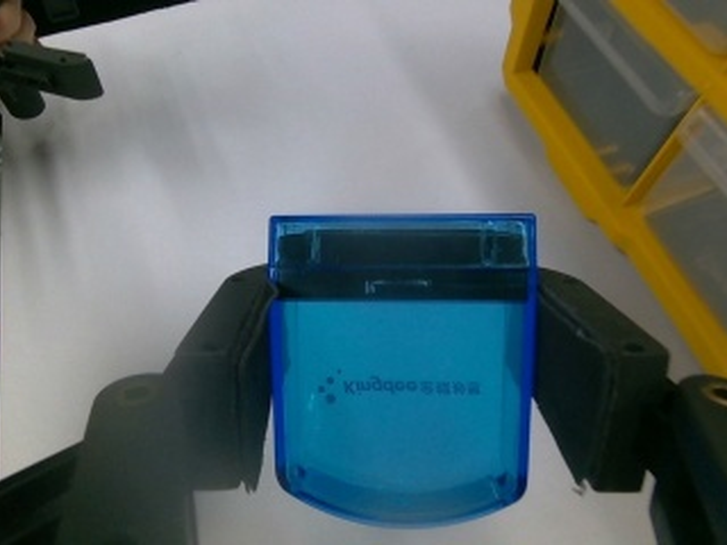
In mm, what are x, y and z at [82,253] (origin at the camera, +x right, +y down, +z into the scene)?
(-184, -13, 318)

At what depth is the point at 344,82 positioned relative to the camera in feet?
1.24

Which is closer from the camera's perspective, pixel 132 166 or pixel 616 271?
pixel 616 271

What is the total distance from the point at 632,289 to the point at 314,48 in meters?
0.29

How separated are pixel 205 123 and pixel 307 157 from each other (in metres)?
0.09

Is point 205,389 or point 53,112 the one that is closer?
point 205,389

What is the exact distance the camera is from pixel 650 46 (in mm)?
232

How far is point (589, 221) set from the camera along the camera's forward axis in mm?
314

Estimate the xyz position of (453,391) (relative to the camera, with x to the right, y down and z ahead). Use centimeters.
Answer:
(1.6, 2.1, 8.8)

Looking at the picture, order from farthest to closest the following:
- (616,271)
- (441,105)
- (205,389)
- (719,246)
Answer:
(441,105) → (616,271) → (719,246) → (205,389)

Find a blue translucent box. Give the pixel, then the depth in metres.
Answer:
(400,380), 0.087 metres

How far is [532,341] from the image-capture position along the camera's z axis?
0.09m

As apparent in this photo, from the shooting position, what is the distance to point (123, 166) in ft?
1.15

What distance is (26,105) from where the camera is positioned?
0.32 m

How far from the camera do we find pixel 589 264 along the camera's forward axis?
301 millimetres

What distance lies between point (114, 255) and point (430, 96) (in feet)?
0.81

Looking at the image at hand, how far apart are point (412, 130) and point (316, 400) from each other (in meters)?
0.30

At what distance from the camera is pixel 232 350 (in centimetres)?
6.9
